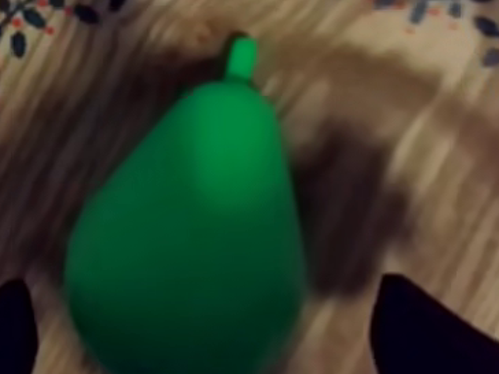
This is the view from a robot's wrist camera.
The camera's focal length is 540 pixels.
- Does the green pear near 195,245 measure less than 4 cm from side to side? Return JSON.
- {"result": false}
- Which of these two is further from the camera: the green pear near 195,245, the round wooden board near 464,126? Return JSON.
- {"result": "round wooden board"}
